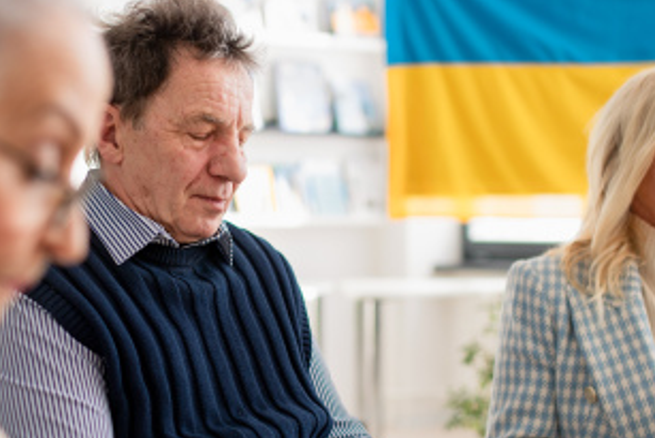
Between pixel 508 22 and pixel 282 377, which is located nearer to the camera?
pixel 282 377

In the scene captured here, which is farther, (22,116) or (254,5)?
(254,5)

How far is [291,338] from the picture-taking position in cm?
171

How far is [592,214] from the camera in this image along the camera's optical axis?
215cm

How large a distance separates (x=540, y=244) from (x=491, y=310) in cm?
111

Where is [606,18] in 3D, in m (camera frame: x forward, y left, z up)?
(4.42, -1.08, 0.77)

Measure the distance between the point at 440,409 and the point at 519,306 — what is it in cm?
403

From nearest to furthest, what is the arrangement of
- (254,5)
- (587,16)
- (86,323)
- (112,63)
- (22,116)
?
(22,116) < (86,323) < (112,63) < (587,16) < (254,5)

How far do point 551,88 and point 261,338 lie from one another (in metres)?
3.23

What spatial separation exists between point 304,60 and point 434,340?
5.43 ft

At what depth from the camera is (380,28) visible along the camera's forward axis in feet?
19.6

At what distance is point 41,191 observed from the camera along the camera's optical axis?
0.71 meters

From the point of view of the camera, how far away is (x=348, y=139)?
19.7ft

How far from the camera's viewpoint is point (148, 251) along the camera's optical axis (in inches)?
63.9

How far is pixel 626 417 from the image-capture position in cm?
188

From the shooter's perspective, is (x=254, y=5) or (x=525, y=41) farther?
(x=254, y=5)

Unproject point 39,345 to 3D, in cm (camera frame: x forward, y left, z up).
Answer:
(142, 38, -17)

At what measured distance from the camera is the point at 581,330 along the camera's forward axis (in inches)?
76.0

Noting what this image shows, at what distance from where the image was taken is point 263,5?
5.62 m

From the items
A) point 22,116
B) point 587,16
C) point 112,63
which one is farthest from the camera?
point 587,16

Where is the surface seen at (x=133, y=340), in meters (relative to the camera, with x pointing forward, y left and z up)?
(1.49, 0.27, -0.17)

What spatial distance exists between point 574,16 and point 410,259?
183cm

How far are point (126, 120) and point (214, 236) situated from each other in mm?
230
